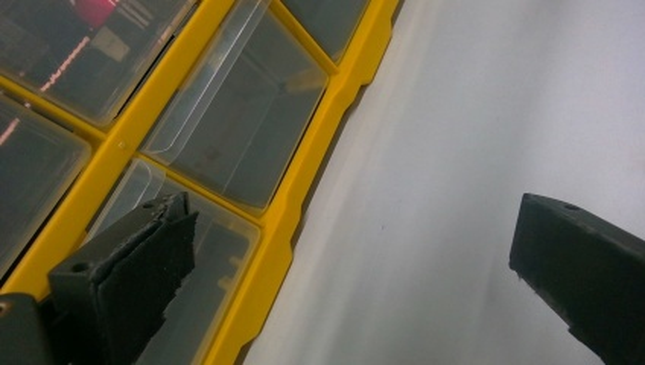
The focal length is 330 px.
### How far does the camera sit from the spot at pixel (457, 300), in millimetres? A rough figure will do. Number only.
138

### please estimate depth for the spot at pixel (329, 336)
Report lengths in millimetres. A rough figure will do. Number only.
167

### Report the depth value at the spot at pixel (0, 238). Report lengths in millimetres. A rough figure will do. Number only.
127

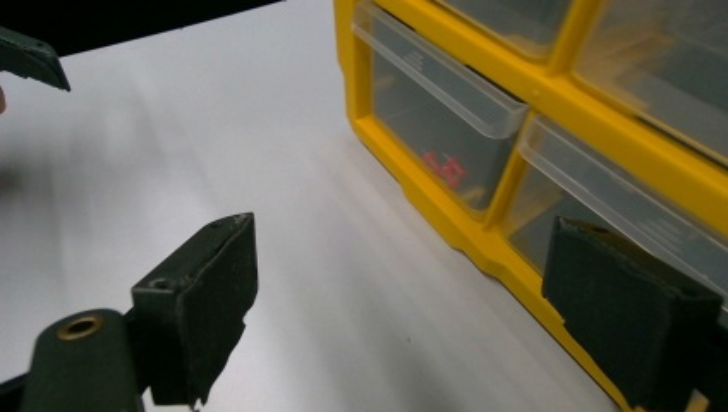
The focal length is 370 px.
### How far does the camera sit from the spot at pixel (498, 236), in millimetres? A rough figure will do. Number only.
204

### please estimate depth for the spot at pixel (524, 69)
Report lengths in millimetres. A rough figure will do. Number only.
139

### Report the depth value at the spot at pixel (315, 246). Report lengths in millimetres. A rough figure will do. Number only.
231

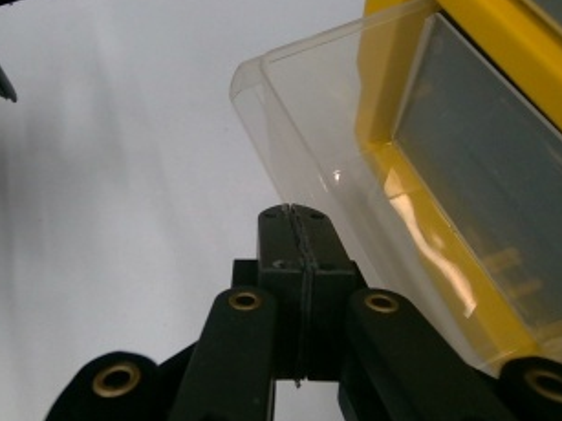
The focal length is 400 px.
### How far does the camera sit from the spot at pixel (526, 85), in millimetres? A rough figure will do. Number only.
114

### please estimate depth for the spot at pixel (32, 337)
Report lengths in millimetres. A rough figure will do. Number only.
195

### Report the depth value at the spot at pixel (478, 44). Report lengths in millimetres. A rough figure will do. Number only.
124

